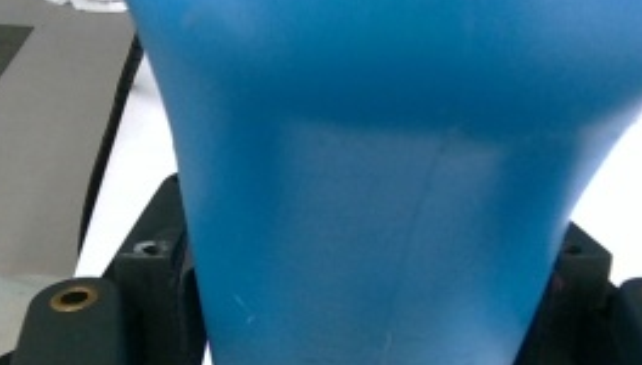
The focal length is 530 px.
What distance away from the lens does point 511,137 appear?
4.4 cm

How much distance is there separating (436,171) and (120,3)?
1858mm

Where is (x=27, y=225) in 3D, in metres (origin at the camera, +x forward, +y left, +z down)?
(1.084, 0.622, 0.090)

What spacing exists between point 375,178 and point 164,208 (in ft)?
0.170

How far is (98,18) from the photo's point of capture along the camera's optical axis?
5.428 ft

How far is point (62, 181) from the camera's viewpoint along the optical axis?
1174 millimetres

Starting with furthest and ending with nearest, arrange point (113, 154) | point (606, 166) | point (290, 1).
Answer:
point (606, 166), point (113, 154), point (290, 1)

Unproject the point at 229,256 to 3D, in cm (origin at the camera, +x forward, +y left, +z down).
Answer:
(6.0, 1.0, 0.8)

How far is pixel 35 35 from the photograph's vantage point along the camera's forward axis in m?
1.557

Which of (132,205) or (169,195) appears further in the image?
(132,205)

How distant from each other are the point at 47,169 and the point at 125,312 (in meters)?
1.282

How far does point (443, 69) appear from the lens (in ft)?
0.128

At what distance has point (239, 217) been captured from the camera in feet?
0.178

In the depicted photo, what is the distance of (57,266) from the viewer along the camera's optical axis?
3.364 ft

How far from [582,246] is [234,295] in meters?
0.053

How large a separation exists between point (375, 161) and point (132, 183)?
314 mm

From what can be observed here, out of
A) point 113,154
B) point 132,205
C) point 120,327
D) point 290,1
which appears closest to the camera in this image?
point 290,1

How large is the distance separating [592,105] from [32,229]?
3.982ft

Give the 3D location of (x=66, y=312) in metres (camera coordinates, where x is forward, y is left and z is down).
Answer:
(0.064, 0.032, 0.016)

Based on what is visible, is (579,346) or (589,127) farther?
(579,346)

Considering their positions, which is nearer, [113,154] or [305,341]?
[305,341]

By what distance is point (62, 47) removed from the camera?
1.525 m

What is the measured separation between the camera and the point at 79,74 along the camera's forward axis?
1.448m
